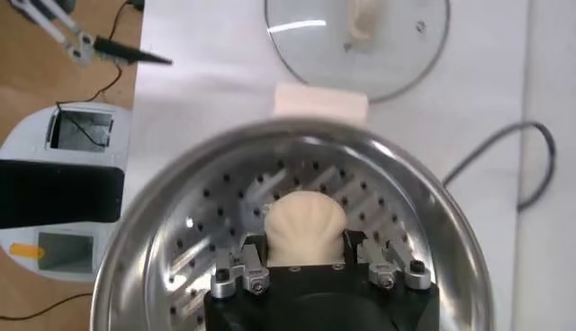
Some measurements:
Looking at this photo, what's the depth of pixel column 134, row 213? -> Roughly 0.225 metres.
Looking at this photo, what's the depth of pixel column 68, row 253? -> Roughly 0.905 metres.
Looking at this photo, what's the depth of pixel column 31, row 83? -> Roughly 1.168 metres.
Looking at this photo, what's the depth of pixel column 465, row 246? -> Roughly 0.223 metres.
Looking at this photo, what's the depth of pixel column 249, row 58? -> Roughly 0.422 metres.
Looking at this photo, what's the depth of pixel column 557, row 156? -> Roughly 0.424 metres.
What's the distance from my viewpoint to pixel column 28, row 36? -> Roughly 1.176 metres.
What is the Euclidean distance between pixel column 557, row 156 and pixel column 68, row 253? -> Roughly 1.205 metres.
